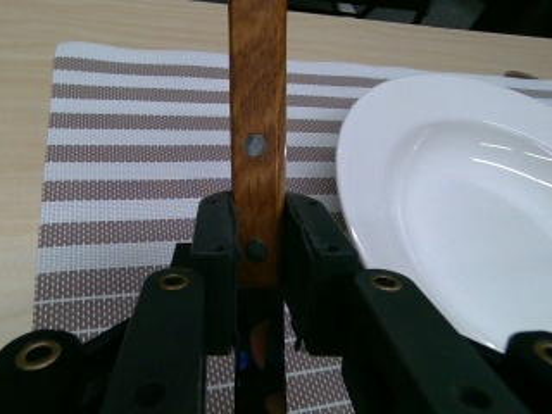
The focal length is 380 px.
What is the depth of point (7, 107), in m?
0.192
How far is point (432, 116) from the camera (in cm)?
20.9
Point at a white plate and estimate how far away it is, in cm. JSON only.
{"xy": [464, 159], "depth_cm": 21.8}
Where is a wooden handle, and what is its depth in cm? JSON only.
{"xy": [256, 18], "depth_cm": 8.8}
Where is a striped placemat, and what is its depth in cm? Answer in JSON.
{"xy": [137, 161], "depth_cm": 18.8}
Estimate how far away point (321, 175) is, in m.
0.208
